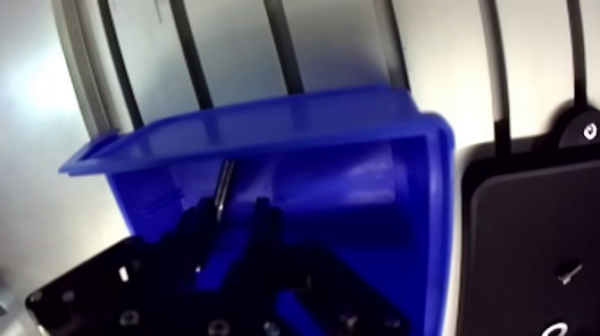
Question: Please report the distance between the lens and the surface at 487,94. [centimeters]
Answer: 14.2 centimetres

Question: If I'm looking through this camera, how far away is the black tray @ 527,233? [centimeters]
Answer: 16.0 centimetres

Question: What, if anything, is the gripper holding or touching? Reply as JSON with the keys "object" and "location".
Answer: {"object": "thin, shiny metal rod-like item", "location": "at the tip of the left gripper finger"}

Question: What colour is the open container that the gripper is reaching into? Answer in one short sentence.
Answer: The container is blue.

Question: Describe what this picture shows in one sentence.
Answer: A dark robot gripper reaches into a blue plastic bin on a silvery metal surface with dark parallel grooves, with a flat black object to the right.

